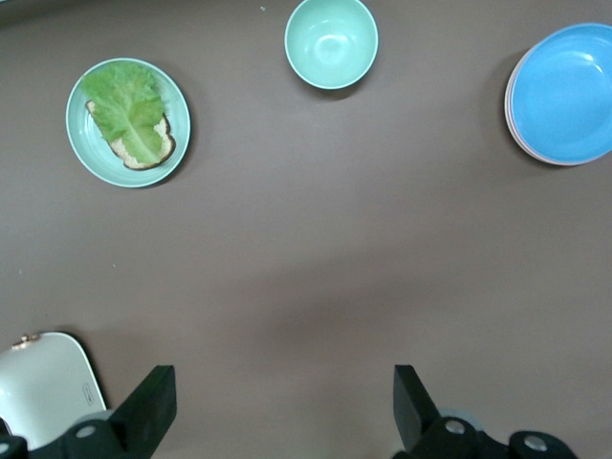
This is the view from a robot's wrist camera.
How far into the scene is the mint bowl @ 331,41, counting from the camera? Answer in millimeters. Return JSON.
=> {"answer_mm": 567}
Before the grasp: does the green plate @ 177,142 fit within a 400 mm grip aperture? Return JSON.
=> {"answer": true}
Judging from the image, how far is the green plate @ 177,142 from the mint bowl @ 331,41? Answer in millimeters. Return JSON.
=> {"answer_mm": 291}
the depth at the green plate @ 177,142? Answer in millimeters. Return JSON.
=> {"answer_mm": 602}
